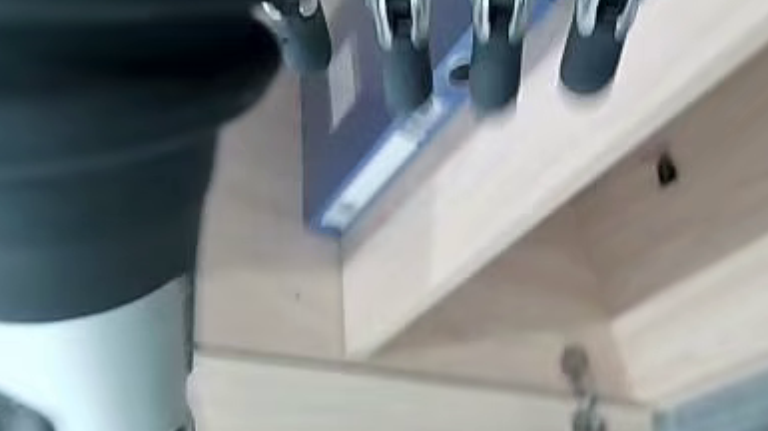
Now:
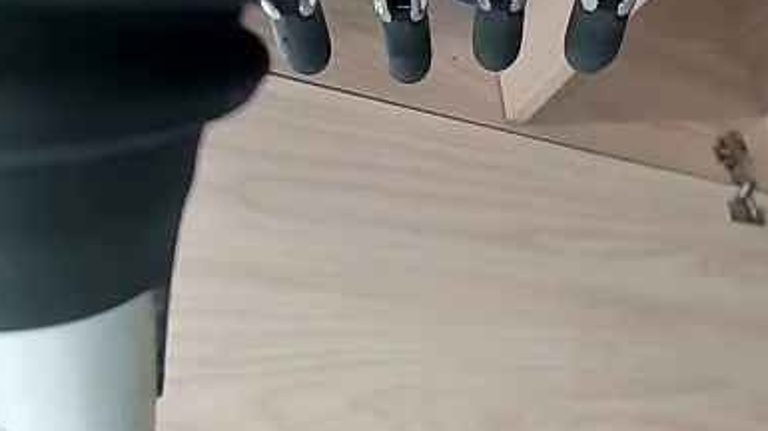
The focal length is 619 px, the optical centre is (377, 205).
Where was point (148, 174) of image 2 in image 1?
on the gripper
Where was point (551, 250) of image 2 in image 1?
out of view
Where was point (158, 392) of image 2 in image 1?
on the gripper
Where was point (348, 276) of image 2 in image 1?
out of view
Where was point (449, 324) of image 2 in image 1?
out of view
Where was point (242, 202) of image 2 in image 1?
out of view
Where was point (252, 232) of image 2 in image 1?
out of view
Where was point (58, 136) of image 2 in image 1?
on the gripper
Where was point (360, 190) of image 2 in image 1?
out of view
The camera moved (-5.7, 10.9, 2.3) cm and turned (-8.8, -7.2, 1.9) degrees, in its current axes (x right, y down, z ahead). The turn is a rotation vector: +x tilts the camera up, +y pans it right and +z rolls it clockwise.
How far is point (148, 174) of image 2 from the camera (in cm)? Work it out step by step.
In image 1: it moves with the camera, so can't triangulate
Estimated depth ≈ 6.0 cm
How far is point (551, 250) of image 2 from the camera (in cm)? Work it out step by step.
In image 1: out of view, so can't triangulate
Estimated depth ≈ 50.6 cm
